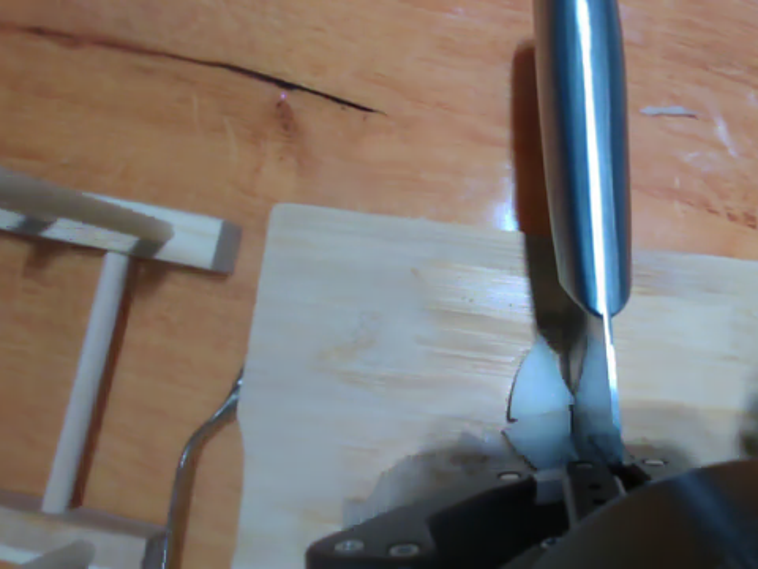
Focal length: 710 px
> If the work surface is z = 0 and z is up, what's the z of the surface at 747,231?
0.0 inches
